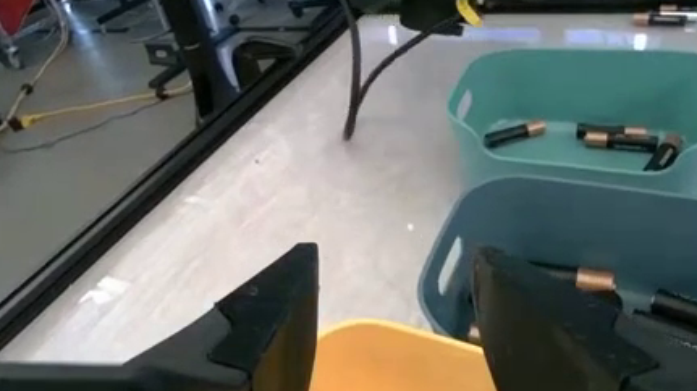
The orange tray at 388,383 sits 23cm from the camera.
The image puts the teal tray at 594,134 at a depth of 36cm.
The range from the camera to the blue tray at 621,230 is 25cm.
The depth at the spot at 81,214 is 202cm.
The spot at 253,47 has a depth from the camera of 56cm.
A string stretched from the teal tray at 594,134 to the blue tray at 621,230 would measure 13cm.
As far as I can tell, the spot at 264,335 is 7cm from the camera.
